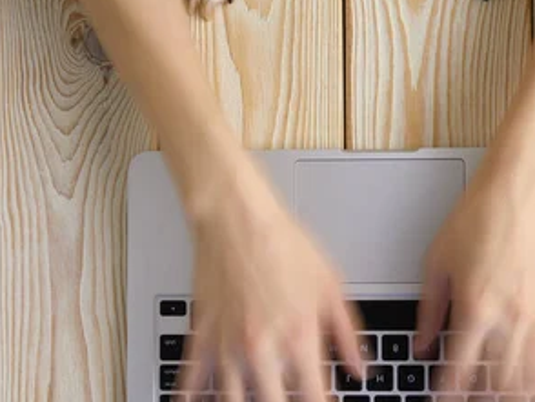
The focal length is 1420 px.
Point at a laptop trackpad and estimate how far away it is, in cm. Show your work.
Pixel: (377, 211)
Endpoints: (299, 213), (450, 210)
Apparent size = √((450 − 299)² + (213 − 210)²) = 151 px
Physical size ≈ 9.7 cm
Depth = focal length × physical size / apparent size = 1420 × 9.7 / 151 = 91.2 cm
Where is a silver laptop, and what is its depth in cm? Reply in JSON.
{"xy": [386, 295], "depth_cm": 90.1}
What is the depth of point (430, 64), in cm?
95.5
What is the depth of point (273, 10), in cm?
96.2
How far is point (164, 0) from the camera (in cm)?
92.3
